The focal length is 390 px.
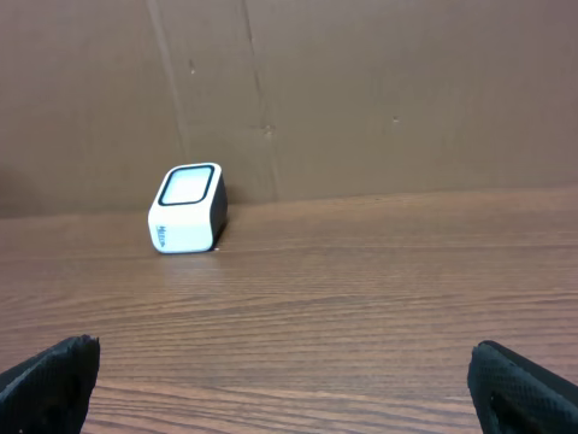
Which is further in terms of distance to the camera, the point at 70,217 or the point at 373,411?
the point at 70,217

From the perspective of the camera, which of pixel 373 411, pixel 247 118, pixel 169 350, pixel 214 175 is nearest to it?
pixel 373 411

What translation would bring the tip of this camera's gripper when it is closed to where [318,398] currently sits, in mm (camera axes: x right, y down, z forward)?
(24, 104, 203)

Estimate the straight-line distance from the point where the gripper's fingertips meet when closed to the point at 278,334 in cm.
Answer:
28.2

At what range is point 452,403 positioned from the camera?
10.96 inches

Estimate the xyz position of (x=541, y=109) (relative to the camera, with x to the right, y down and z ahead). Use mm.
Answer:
(336, -144, 520)

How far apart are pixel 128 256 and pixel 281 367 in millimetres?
320

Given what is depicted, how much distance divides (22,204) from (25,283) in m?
0.328

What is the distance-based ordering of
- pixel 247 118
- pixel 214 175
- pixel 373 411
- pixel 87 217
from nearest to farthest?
1. pixel 373 411
2. pixel 214 175
3. pixel 247 118
4. pixel 87 217

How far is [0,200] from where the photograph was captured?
0.778 meters

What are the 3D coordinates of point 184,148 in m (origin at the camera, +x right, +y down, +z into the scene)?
(-0.173, -0.113, 0.646)

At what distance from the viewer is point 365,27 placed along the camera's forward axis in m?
0.515

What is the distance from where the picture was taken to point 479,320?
1.138 ft

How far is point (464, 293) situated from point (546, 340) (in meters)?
0.080

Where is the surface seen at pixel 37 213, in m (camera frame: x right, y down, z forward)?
(-0.505, -0.006, 0.774)

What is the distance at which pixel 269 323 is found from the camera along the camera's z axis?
38.2 centimetres

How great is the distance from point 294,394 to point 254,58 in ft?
1.477

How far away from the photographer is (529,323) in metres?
0.336

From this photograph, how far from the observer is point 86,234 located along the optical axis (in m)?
0.644

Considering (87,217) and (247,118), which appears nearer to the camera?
(247,118)

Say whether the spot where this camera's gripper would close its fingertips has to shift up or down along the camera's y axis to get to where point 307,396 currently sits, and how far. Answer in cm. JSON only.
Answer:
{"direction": "down", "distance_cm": 10.3}

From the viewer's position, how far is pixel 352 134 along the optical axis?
58.2cm

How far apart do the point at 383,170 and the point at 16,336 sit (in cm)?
51.8

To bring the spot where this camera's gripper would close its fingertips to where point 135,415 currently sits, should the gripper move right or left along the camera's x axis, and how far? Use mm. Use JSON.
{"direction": "left", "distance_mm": 121}

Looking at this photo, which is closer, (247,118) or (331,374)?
(331,374)

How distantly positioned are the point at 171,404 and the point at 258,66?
1.472ft

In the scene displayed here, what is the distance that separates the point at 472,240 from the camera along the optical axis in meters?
0.465
